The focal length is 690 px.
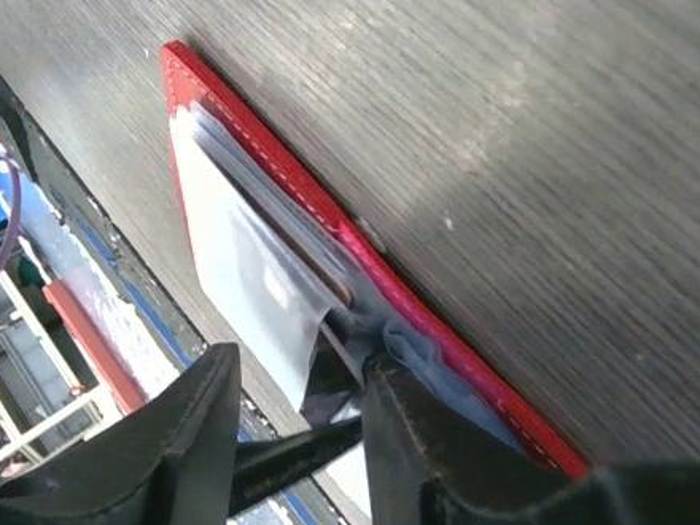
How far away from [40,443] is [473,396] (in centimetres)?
415.0

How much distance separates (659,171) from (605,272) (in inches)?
0.70

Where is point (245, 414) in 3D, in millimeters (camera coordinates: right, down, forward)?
(-53, 76, 342)

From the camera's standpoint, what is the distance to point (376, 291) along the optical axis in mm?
129

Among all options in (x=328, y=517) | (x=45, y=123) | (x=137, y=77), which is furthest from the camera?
(x=45, y=123)

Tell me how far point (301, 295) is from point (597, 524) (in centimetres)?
10.9

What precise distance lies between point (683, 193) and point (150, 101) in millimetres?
154

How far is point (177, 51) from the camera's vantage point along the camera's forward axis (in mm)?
148

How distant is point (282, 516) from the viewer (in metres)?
0.400

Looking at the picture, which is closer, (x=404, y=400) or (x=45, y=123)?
(x=404, y=400)

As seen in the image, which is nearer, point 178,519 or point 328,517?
point 178,519

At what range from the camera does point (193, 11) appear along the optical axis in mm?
138

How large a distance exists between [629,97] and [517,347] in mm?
51

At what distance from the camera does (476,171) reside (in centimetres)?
9.5

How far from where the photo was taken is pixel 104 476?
7.5 cm

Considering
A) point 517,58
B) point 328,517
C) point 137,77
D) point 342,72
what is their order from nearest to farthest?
1. point 517,58
2. point 342,72
3. point 137,77
4. point 328,517

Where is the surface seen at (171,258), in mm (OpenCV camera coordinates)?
(-75, -2, 283)

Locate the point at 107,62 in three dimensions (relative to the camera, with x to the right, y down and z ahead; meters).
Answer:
(-0.073, -0.060, 0.205)

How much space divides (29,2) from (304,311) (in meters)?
0.173

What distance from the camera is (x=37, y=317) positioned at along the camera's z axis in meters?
4.083

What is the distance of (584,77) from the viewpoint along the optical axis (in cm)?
7.3

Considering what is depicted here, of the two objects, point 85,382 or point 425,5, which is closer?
point 425,5

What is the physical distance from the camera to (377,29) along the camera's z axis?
3.74 inches
